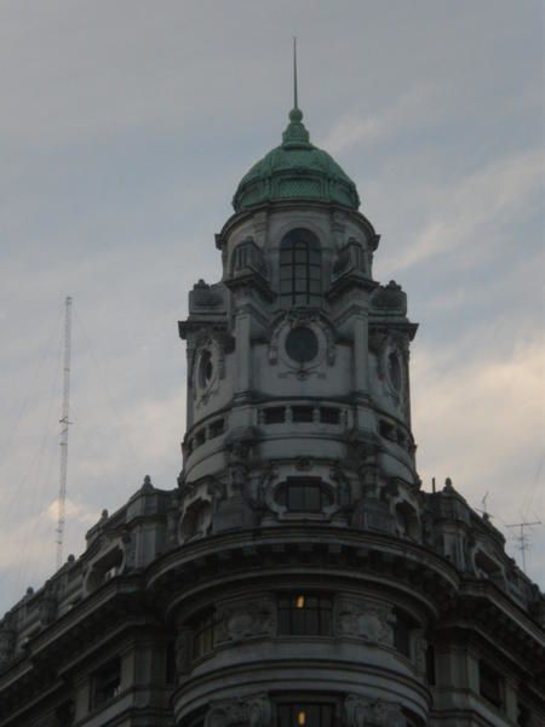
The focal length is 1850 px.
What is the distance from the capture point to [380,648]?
78.4 m

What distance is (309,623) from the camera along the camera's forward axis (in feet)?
258

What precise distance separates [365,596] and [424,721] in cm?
586

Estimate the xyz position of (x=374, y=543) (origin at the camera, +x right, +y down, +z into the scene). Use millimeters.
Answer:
(4375, 7689, 79250)

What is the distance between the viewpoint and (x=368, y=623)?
3108 inches

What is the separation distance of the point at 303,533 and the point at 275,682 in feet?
21.1

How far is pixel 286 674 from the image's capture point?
252 ft

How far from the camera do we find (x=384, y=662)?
78.2m

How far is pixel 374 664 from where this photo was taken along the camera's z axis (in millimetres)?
77750

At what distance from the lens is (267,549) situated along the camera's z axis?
259ft

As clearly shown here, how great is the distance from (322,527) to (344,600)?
330 centimetres

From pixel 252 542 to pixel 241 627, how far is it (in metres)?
3.62

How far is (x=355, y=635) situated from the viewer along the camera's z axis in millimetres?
78188

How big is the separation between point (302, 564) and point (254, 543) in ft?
7.26

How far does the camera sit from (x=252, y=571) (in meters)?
79.4

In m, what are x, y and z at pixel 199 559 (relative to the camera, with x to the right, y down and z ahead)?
(-3.15, 8.42, 79.81)

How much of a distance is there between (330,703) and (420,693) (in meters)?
4.80

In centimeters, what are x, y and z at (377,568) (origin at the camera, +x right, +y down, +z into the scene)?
(451, 884, 7981)
